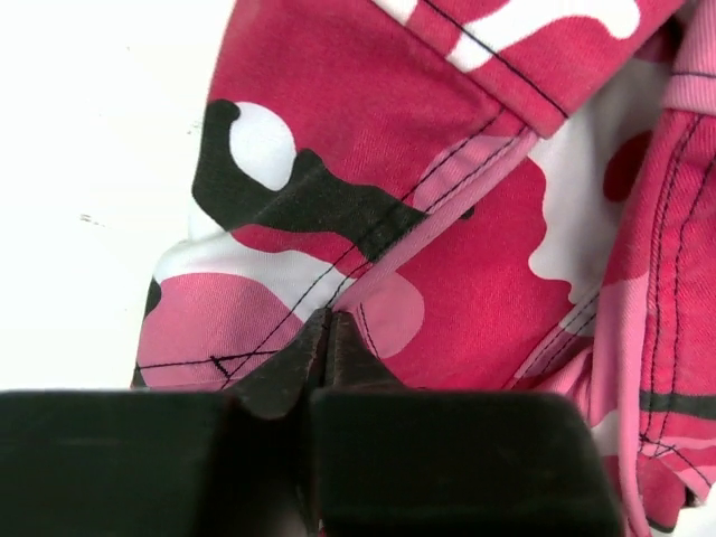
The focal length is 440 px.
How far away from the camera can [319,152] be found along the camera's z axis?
12.8 cm

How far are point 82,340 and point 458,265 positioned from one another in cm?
17.5

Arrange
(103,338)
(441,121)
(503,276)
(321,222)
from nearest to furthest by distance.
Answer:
(441,121), (321,222), (503,276), (103,338)

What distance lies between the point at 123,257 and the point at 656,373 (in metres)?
0.20

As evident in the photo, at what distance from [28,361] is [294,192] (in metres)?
0.18

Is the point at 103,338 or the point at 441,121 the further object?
the point at 103,338

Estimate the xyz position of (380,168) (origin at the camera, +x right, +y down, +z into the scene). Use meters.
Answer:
(0.009, -0.029, 0.121)

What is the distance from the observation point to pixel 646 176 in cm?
10.8

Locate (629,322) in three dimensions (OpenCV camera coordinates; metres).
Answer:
(0.082, 0.015, 0.127)

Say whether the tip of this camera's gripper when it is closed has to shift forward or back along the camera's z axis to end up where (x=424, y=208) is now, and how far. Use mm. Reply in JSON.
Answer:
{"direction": "back", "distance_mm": 27}

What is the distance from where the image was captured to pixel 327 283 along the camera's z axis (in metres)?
0.14

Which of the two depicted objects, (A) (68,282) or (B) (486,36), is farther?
(A) (68,282)

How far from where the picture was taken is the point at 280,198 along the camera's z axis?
0.14m

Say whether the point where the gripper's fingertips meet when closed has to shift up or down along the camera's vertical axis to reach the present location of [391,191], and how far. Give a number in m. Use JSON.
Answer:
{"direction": "up", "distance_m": 0.039}

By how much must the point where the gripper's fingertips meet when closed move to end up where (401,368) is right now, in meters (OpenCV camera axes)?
(0.026, 0.022, 0.028)

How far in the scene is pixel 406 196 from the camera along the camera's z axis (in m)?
0.12

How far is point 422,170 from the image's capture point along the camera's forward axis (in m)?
0.12

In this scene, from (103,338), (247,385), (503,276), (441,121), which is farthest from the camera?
(103,338)

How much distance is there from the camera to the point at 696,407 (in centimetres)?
14.0

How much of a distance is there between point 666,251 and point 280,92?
11.5 centimetres

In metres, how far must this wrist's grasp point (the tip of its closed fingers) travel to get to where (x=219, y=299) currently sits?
0.04

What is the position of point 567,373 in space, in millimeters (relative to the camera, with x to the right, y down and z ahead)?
(81, 37, 161)

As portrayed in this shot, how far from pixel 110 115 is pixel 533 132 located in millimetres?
138

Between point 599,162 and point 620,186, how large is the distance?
0.037 feet

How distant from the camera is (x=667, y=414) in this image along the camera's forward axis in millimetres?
144

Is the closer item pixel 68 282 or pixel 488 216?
pixel 488 216

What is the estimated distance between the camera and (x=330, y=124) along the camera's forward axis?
12.3 centimetres
